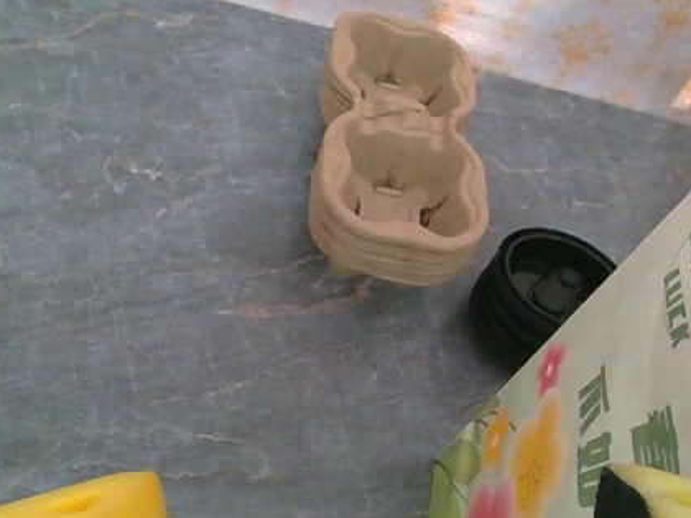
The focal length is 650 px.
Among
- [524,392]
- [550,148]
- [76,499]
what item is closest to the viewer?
[76,499]

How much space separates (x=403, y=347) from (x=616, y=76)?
41.3 cm

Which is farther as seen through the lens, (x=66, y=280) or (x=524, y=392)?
(x=66, y=280)

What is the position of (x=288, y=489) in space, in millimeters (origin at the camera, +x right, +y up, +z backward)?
(-30, -124, -349)

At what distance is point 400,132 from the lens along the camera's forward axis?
418 millimetres

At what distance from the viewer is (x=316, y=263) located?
17.26 inches

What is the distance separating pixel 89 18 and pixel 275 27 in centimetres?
15.3

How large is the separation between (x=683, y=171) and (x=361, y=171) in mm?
358

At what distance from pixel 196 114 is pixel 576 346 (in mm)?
354

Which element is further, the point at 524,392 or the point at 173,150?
the point at 173,150

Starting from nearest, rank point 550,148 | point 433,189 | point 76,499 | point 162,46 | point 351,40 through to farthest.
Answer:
point 76,499, point 433,189, point 351,40, point 162,46, point 550,148

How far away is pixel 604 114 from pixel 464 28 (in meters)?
0.16

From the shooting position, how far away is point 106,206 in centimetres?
42.4

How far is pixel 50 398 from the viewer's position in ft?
1.14

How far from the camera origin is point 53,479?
12.76 inches

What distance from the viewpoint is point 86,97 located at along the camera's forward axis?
0.47 m

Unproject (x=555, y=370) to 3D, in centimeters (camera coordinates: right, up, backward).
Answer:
(8.1, -4.3, -24.6)

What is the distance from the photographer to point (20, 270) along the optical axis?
0.39 metres

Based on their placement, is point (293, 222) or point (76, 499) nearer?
point (76, 499)

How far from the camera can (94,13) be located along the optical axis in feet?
1.73

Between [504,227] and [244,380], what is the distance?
0.788 feet

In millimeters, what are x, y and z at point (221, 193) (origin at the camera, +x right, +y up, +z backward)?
(-86, 46, -454)

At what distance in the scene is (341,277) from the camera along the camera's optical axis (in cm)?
43.6
